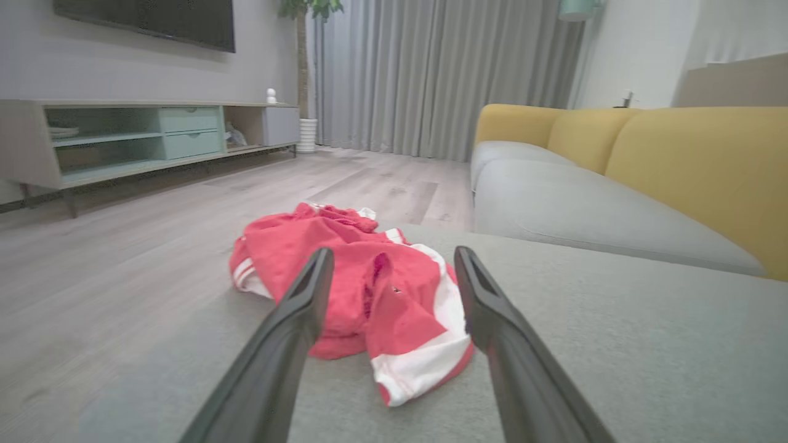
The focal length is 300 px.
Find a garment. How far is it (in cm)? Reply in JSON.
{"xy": [395, 315], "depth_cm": 24.8}
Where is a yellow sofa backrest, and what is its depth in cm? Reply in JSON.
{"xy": [699, 155], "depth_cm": 89.5}
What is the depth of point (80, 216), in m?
1.330
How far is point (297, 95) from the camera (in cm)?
318.8
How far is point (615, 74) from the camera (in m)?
2.195
